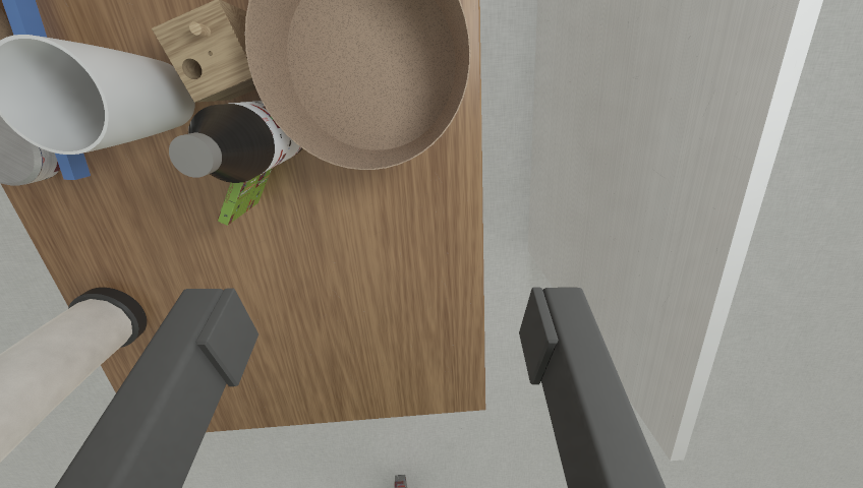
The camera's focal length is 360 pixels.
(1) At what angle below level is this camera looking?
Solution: 67°
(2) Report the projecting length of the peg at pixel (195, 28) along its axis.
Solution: 1.5 cm
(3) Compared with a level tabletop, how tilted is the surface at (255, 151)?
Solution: 62°
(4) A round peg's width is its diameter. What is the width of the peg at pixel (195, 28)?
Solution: 1.0 cm
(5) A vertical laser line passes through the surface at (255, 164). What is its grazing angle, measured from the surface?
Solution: 28°
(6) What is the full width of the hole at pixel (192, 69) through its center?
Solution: 1.7 cm
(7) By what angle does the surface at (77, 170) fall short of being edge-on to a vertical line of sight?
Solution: 1°
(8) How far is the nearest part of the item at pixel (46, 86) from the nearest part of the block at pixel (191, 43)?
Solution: 2.7 cm
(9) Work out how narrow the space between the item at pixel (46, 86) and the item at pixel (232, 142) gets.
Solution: 5.4 cm
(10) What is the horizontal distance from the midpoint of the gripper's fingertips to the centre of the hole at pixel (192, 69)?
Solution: 20.9 cm
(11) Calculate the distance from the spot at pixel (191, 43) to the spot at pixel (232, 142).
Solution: 12.4 cm
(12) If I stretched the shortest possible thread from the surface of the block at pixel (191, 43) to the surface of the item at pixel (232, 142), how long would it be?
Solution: 1.5 cm
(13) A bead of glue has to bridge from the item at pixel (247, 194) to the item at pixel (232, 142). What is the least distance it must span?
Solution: 0.9 cm
